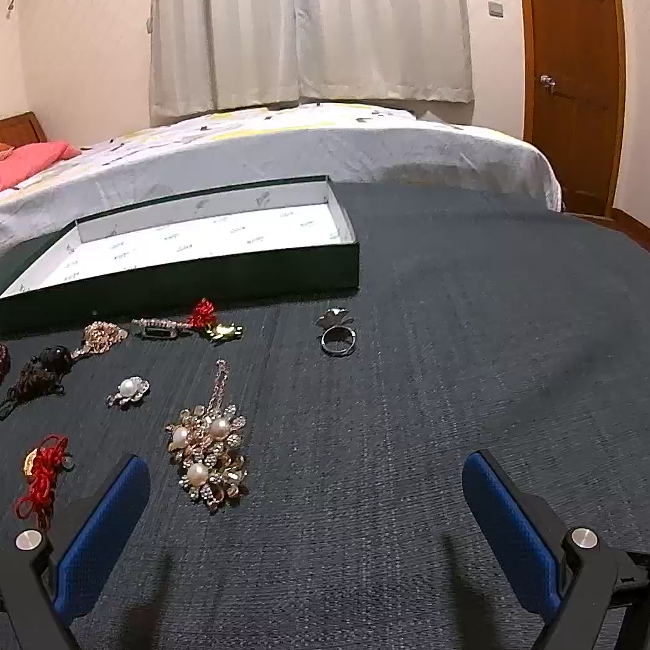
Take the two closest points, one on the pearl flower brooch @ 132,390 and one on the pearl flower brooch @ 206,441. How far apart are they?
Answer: 3.9 centimeters
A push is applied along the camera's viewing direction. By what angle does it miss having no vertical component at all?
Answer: 35°
